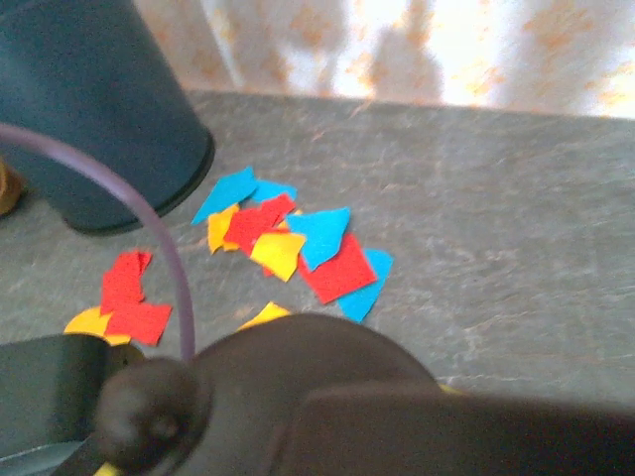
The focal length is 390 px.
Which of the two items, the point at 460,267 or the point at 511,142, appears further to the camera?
the point at 511,142

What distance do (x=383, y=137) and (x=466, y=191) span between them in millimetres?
134

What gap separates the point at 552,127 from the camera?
1.436 feet

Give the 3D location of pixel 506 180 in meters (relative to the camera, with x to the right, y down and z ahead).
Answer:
(0.194, -0.056, 0.405)

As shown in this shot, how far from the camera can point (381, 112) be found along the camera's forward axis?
1.700ft

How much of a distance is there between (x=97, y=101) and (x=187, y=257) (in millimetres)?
180

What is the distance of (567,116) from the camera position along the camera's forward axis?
443mm

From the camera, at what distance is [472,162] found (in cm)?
43.0

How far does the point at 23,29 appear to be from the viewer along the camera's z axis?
0.318 m

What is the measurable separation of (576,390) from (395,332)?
0.136 meters

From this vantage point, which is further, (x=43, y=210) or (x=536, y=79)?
(x=43, y=210)

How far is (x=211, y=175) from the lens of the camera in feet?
1.684

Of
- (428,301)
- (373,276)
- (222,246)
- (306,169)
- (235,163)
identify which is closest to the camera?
(428,301)

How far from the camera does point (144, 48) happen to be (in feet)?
1.350

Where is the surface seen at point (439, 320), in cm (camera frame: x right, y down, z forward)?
(10.0, 7.3, 33.0)

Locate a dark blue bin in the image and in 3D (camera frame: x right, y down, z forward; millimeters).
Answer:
[89,119], at (-230, -114, 381)

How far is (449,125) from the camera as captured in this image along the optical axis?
47.5cm

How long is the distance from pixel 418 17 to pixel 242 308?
374 millimetres
